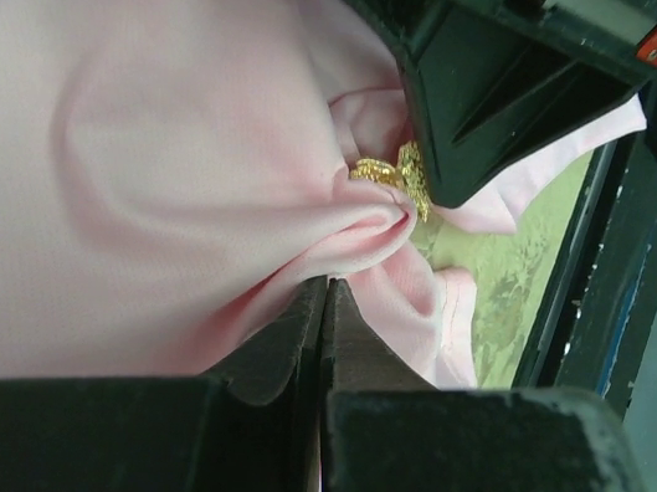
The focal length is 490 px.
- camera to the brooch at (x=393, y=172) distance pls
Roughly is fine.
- 17 cm.
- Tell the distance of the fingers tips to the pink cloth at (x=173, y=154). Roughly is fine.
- 6 cm.
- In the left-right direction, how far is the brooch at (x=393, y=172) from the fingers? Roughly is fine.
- Right 2 cm.
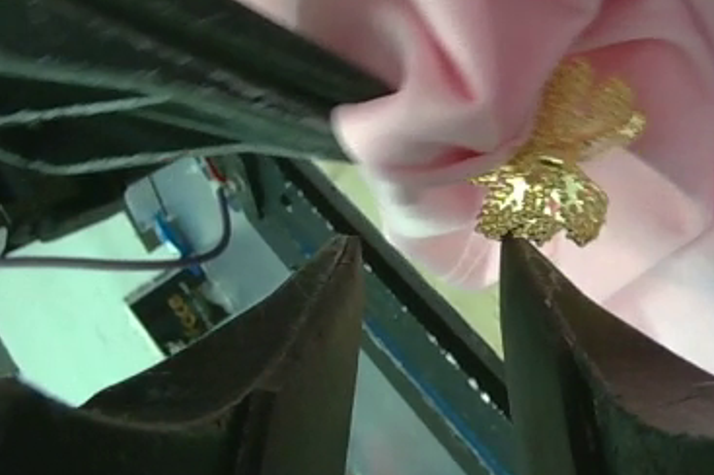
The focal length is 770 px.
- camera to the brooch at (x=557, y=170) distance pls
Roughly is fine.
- 15 cm.
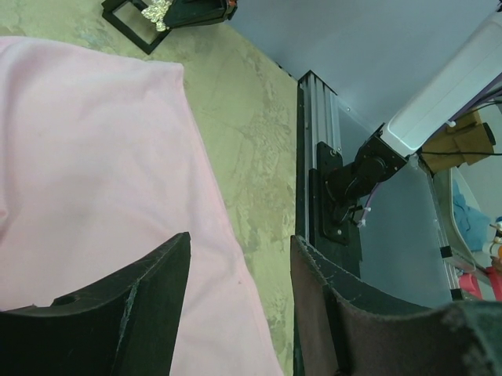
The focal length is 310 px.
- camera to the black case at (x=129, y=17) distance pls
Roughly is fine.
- 40 cm.
